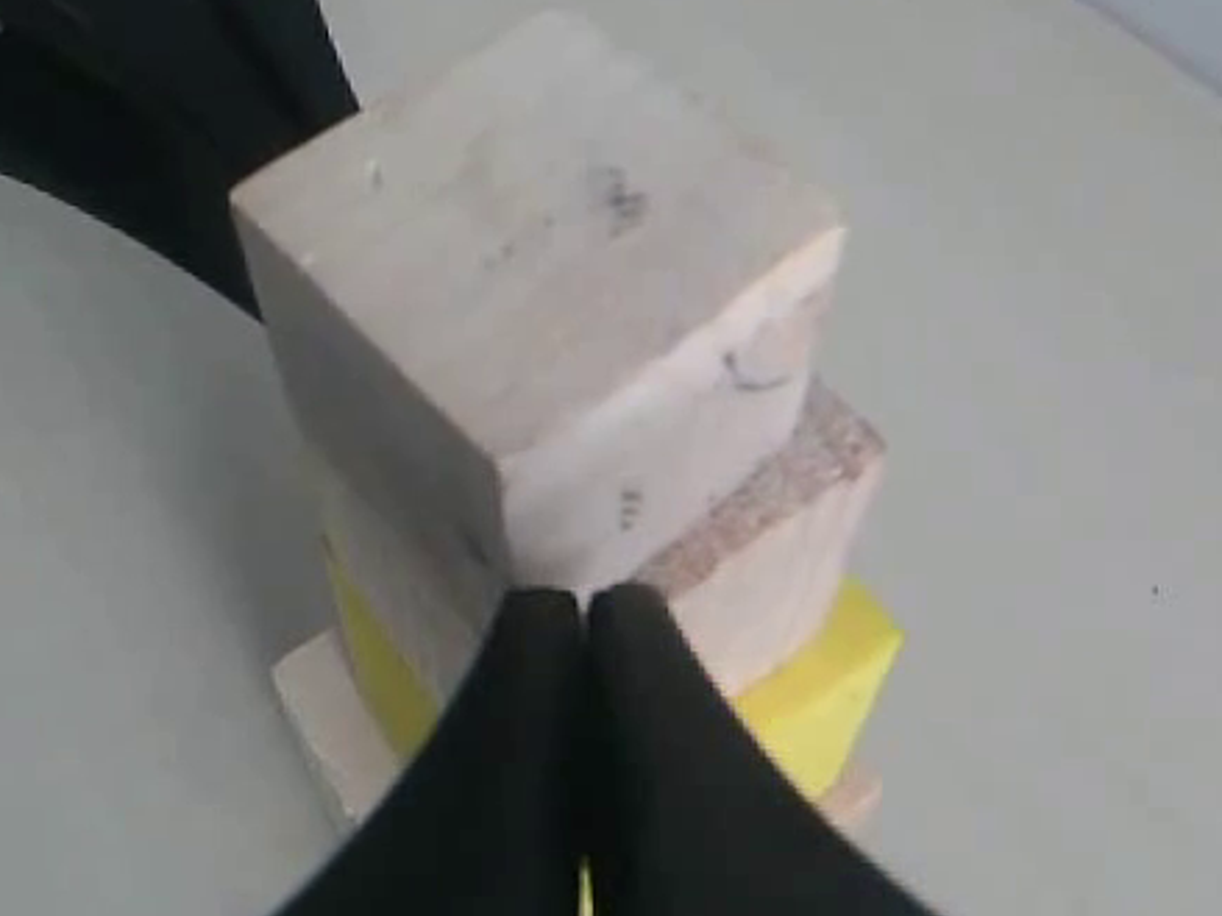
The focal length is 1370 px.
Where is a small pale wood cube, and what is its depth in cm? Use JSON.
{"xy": [544, 285], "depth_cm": 11.5}
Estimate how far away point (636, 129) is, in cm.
12.6
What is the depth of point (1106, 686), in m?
0.34
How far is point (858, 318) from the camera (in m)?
0.41
